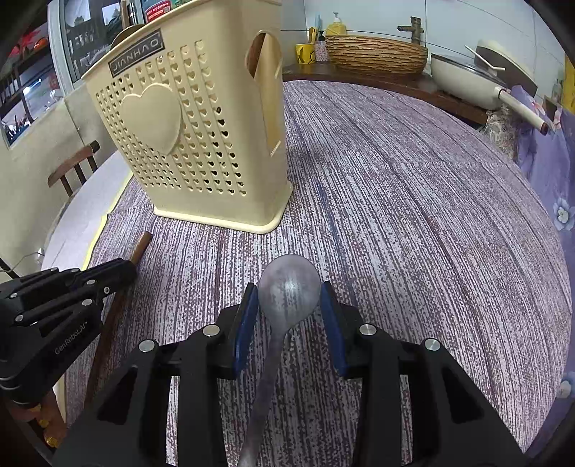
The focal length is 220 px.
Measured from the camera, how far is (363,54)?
1.596 ft

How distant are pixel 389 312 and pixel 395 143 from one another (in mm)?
216

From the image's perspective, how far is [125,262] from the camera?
0.442 feet

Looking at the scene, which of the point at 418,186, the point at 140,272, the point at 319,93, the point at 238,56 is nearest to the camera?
the point at 238,56

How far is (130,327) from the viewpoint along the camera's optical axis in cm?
11.9

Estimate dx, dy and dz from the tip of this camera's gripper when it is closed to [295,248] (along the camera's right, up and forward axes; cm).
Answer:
(0.4, 2.6, 2.4)

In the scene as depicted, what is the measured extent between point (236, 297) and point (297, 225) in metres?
0.070

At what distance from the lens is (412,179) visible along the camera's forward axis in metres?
0.192

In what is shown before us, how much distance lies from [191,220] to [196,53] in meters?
0.137

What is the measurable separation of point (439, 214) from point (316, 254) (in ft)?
0.383

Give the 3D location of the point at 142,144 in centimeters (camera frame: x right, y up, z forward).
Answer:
(-10.3, 6.2, 12.4)

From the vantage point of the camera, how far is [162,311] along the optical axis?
127 millimetres

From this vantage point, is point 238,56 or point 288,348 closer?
point 238,56

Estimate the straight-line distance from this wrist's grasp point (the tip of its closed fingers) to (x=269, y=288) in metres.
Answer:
0.018

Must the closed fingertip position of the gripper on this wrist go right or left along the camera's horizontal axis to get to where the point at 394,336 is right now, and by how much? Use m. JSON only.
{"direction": "right", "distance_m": 0.060}

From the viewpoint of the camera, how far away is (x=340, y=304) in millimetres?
98

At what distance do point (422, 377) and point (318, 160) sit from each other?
0.209 meters

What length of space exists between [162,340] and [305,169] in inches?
7.54

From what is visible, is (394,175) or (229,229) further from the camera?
(394,175)

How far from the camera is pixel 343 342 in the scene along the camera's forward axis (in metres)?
0.072

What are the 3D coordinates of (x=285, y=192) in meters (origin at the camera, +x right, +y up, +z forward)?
(-0.002, 0.032, 0.180)

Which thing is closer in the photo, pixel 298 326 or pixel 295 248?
pixel 298 326

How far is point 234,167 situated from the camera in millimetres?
123

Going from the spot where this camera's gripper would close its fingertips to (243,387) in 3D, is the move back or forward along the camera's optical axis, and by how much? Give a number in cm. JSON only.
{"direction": "back", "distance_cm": 3.3}

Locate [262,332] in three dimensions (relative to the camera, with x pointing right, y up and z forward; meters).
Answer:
(-0.015, -0.057, 0.117)

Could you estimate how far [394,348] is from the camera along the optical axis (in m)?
0.064

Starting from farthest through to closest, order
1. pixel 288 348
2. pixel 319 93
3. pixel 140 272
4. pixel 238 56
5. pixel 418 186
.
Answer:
1. pixel 319 93
2. pixel 418 186
3. pixel 140 272
4. pixel 288 348
5. pixel 238 56
